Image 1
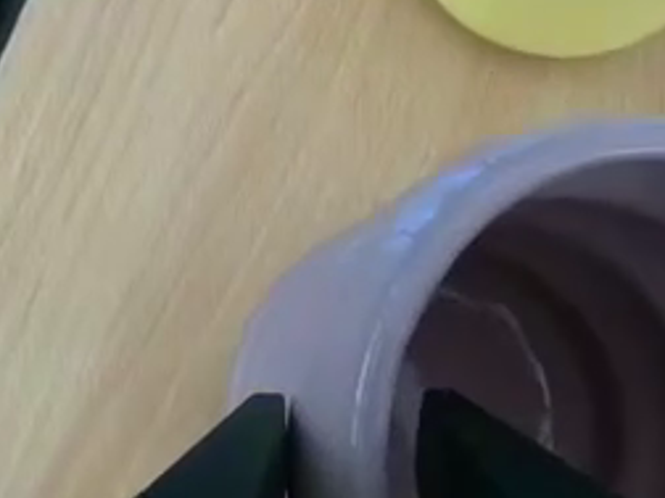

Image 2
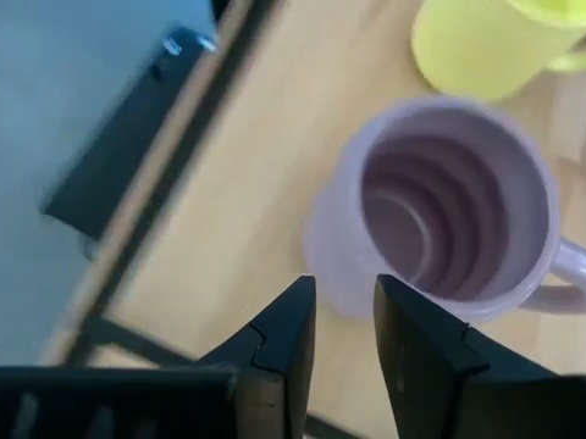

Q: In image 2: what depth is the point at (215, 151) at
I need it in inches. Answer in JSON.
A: {"value_in": 9.5}
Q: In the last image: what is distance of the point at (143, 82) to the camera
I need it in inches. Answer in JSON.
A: {"value_in": 31.7}
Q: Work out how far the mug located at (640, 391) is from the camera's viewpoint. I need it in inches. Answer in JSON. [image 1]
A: {"value_in": 6.0}
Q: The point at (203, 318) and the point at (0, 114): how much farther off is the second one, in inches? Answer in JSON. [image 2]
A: {"value_in": 38.9}
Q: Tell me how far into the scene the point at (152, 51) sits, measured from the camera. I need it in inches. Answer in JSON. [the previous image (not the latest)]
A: {"value_in": 8.8}
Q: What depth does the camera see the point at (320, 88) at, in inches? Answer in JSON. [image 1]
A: {"value_in": 9.0}
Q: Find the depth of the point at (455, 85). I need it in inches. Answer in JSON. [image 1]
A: {"value_in": 9.2}
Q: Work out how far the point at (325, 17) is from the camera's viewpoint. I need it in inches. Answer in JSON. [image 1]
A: {"value_in": 9.2}
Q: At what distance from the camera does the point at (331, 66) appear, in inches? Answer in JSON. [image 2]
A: {"value_in": 10.4}
